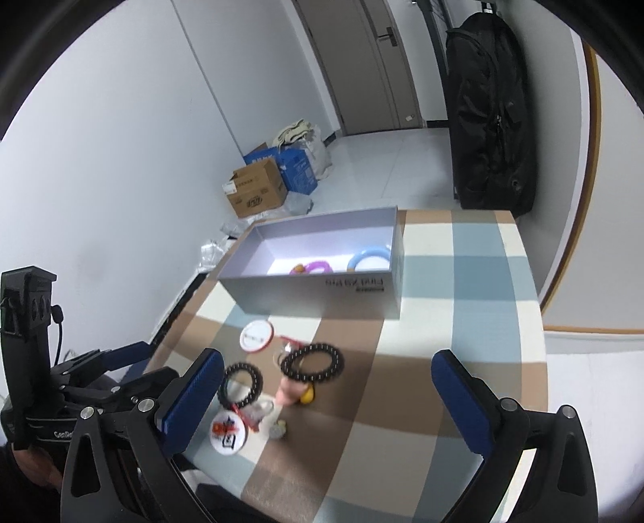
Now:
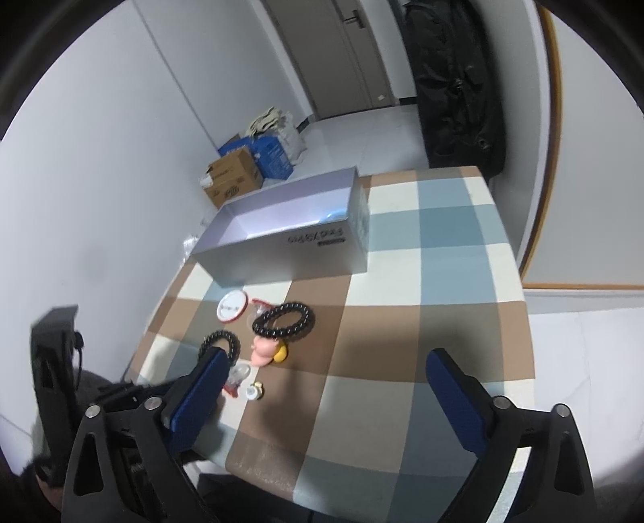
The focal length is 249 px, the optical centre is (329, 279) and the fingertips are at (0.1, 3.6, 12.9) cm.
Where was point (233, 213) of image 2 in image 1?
[262, 236]
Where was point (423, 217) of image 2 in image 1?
[457, 265]
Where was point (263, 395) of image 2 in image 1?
[287, 434]
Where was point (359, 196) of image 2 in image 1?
[399, 239]
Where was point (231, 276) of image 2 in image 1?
[256, 303]
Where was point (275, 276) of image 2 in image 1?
[303, 310]
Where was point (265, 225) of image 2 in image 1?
[296, 254]
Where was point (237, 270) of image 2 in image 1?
[263, 299]
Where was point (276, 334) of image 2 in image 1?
[306, 379]
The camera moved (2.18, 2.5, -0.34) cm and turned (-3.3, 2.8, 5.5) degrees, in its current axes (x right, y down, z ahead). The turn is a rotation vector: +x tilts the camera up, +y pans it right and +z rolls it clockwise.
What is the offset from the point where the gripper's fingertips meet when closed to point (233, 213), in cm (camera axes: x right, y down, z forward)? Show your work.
Same point in image 1: (262, 236)
Lens distortion: too large to triangulate
Depth ≈ 31.5 cm
Right of the camera ≈ -13.1 cm
Down from the camera ≈ -9.0 cm
From the fingertips = (right, down, depth) − fingertips = (-13.1, -9.0, 31.5) − (0.1, 3.6, 12.9) = (-13.2, -12.6, 18.6) cm
Would closing now pinch that exact spot? no
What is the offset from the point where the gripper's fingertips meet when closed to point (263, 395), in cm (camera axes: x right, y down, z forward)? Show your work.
Same point in image 1: (287, 434)
Lens distortion: too large to triangulate
Depth ≈ 18.1 cm
Right of the camera ≈ -5.3 cm
Down from the camera ≈ 9.4 cm
From the fingertips = (right, down, depth) − fingertips = (-5.3, 9.4, 18.1) − (0.1, 3.6, 12.9) = (-5.4, 5.8, 5.2) cm
Would closing now pinch that exact spot? no
